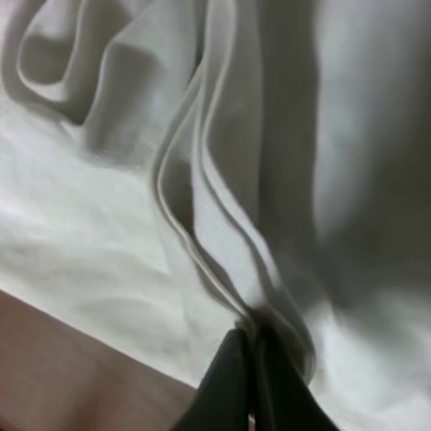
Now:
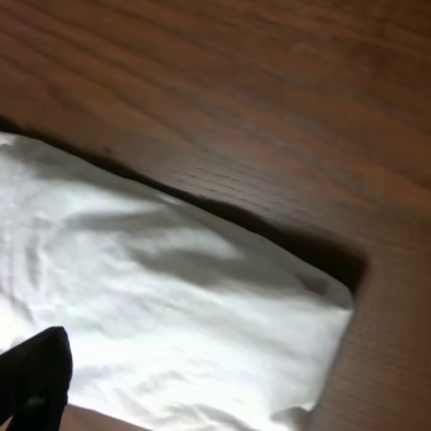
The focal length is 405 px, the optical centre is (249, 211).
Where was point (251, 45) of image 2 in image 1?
out of view
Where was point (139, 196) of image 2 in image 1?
out of view
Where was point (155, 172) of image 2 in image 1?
out of view
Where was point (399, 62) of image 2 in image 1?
out of view
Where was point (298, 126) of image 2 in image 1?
out of view
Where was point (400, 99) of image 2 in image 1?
out of view
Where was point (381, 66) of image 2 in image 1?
out of view
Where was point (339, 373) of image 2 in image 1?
out of view
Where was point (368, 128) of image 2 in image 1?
out of view
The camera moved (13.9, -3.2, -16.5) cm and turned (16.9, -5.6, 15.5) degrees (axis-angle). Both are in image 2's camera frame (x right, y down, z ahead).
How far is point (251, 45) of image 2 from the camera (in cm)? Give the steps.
Match in image 1: out of view, so can't triangulate
Estimated depth ≈ 21.0 cm
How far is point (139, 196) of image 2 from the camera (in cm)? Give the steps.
Match in image 1: out of view, so can't triangulate
Estimated depth ≈ 24.5 cm
